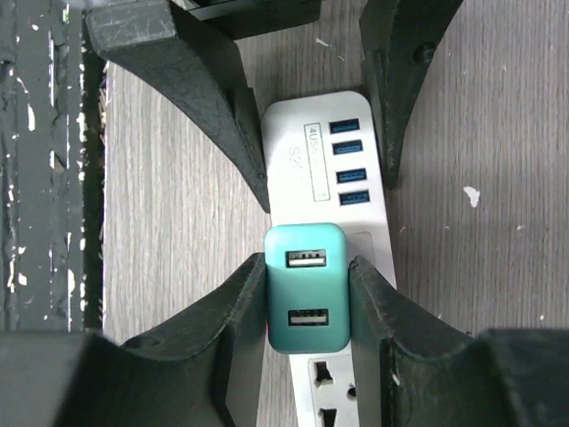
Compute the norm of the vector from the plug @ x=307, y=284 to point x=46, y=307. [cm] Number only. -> 18.0
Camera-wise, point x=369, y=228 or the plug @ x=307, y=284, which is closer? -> plug @ x=307, y=284
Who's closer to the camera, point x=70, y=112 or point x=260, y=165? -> point x=260, y=165
